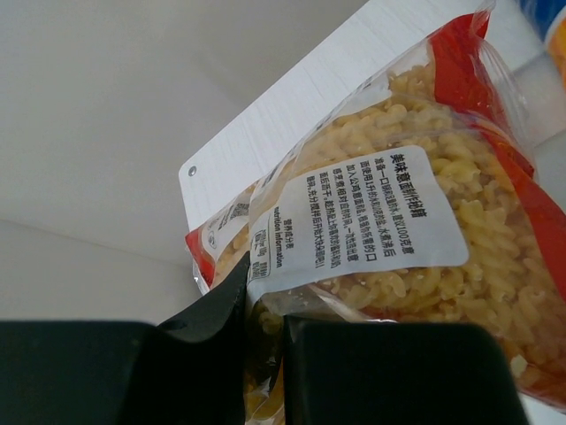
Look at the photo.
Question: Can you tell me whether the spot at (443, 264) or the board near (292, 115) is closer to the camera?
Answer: spot at (443, 264)

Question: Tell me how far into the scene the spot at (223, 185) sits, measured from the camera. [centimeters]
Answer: 33.6

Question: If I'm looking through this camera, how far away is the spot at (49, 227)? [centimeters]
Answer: 57.4

